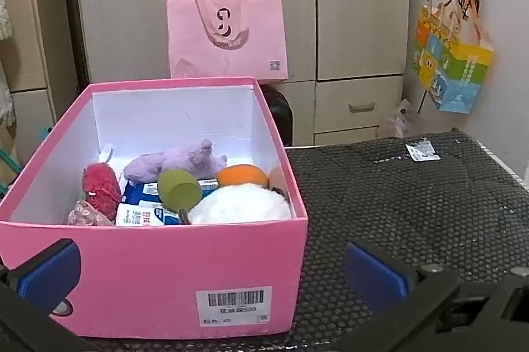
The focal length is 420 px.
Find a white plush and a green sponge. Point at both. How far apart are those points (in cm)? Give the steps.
White plush: pixel (241, 202), depth ≈ 26.9 cm
Green sponge: pixel (179, 190), depth ≈ 39.5 cm
Difference in the image plane ≈ 4.9 cm
Depth difference = 39.5 - 26.9 = 12.6 cm
Distance = sqrt(difference in the image plane^2 + depth difference^2) = sqrt(4.9^2 + 12.6^2) = 13.5 cm
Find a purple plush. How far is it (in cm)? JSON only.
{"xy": [198, 160], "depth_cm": 42.6}
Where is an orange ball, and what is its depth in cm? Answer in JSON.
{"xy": [235, 172], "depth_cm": 40.2}
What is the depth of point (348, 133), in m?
1.394
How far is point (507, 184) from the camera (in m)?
0.430
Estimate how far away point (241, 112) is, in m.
0.501
